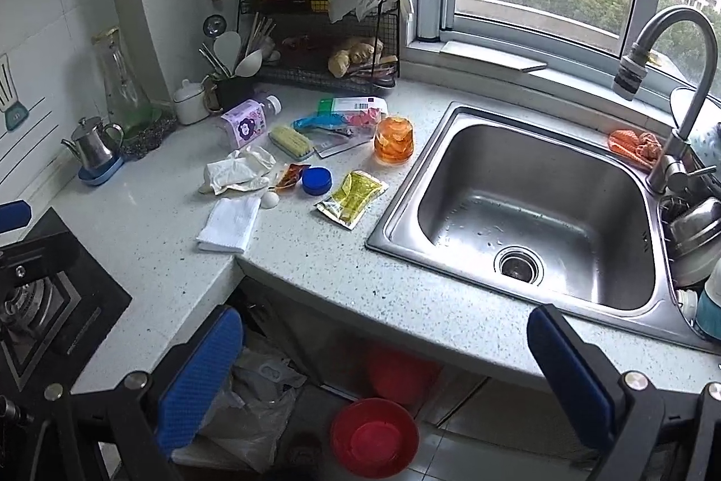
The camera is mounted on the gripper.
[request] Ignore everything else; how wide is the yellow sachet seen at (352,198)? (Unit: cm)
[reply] 5.1
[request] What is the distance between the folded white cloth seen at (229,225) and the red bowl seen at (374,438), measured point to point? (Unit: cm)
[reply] 76.1
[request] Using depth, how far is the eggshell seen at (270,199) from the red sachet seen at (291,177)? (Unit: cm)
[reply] 4.9
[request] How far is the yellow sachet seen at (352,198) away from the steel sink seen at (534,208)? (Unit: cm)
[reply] 44.6
